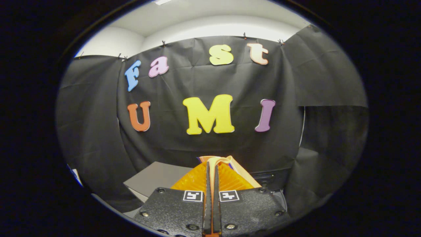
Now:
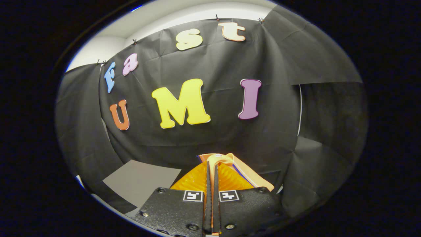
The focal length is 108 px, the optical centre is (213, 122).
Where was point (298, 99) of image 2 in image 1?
[302, 117]
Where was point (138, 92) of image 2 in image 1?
[166, 97]
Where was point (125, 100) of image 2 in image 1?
[148, 102]
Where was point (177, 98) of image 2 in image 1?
[208, 109]
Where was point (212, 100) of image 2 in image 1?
[237, 114]
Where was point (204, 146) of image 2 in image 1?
[223, 152]
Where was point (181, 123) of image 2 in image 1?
[208, 131]
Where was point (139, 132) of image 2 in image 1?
[159, 135]
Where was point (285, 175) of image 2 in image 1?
[287, 178]
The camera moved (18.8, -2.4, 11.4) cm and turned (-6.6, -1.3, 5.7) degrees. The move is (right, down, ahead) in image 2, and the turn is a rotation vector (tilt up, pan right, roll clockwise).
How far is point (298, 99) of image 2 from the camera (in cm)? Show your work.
Same point in image 1: (302, 117)
Lens distortion: too large to triangulate
Estimated depth ≈ 52.2 cm
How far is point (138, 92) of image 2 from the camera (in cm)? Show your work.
Same point in image 1: (166, 97)
Lens distortion: too large to triangulate
Estimated depth ≈ 65.7 cm
